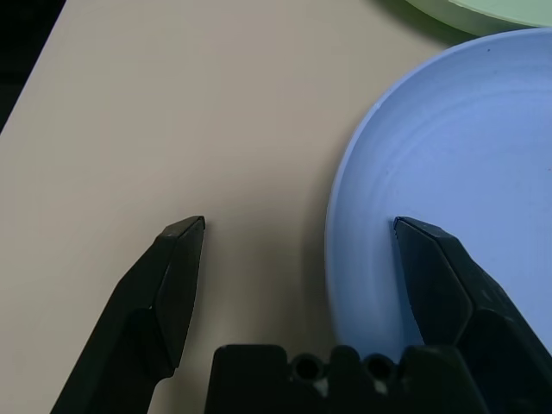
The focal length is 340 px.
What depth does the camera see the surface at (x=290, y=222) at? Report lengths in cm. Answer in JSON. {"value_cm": 14.0}
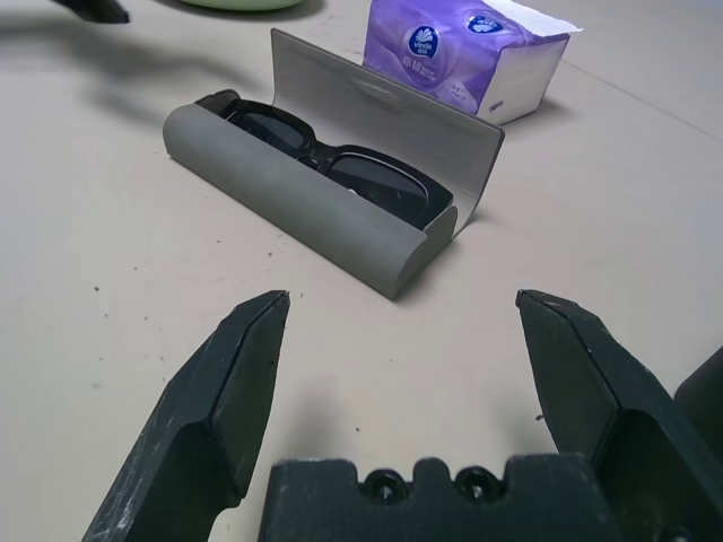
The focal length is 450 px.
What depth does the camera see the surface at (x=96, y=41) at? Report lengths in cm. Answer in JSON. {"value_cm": 33.4}
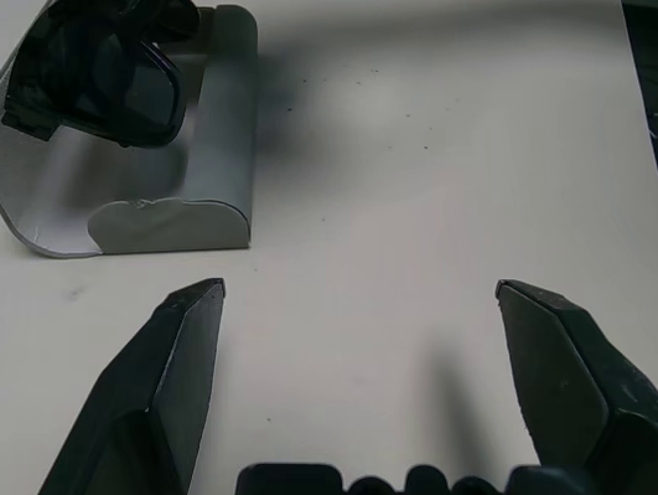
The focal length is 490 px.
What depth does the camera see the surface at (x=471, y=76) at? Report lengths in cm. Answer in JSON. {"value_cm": 26.8}
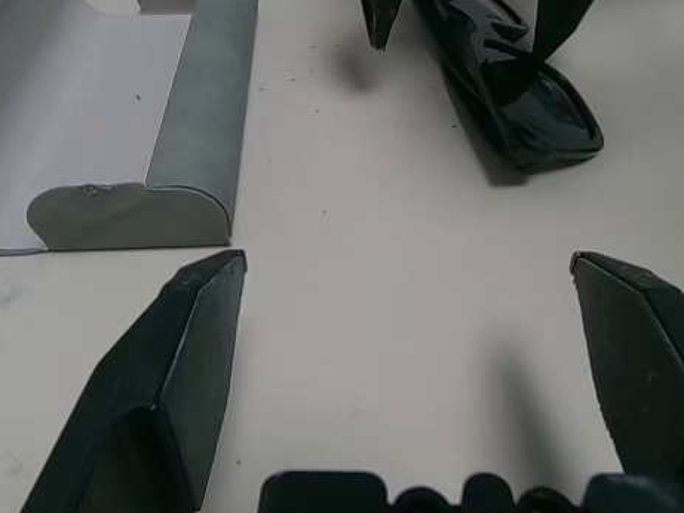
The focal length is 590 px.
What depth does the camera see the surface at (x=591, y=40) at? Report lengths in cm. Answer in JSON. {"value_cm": 26.0}
